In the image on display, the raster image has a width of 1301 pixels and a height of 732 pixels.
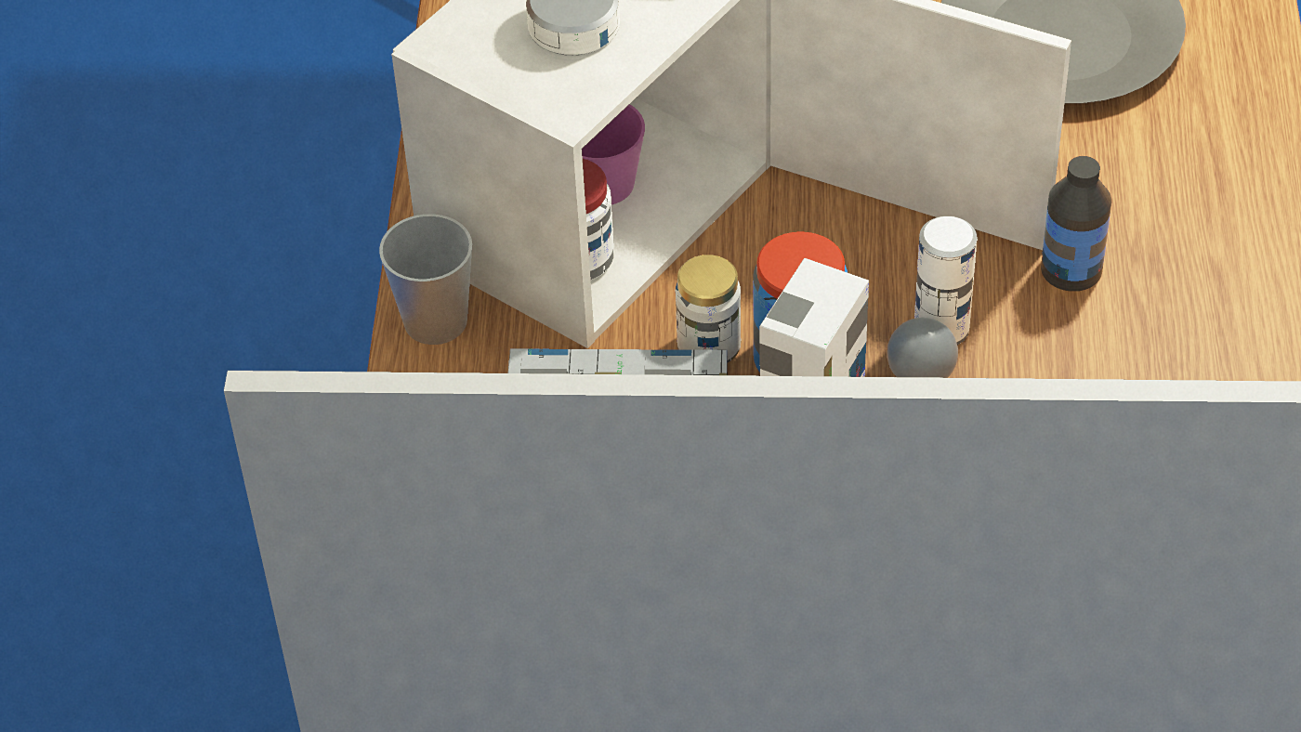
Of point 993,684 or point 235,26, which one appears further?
point 235,26

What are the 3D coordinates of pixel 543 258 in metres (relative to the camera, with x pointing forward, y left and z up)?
(2.603, 0.101, 0.101)

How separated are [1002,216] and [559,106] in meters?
0.488

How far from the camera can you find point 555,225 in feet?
8.375

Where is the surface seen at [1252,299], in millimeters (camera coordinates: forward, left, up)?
(2671, -581, 64)

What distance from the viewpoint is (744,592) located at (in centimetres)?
218.6

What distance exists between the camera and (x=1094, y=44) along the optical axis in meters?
2.910

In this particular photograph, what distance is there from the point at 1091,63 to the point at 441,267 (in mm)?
731

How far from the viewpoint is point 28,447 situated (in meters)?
3.815

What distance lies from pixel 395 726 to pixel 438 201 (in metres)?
0.556

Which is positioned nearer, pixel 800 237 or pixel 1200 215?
pixel 800 237

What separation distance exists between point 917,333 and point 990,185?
0.674 feet

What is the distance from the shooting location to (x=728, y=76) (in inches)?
108.18

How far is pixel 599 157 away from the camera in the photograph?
9.182 feet

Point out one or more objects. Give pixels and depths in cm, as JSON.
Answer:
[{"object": "jar", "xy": [708, 306], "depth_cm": 256.6}, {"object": "bottle", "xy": [1076, 228], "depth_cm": 261.9}]

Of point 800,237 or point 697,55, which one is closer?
point 800,237

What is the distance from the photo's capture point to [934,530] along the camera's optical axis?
2117 mm

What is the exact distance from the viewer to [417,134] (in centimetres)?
260.0
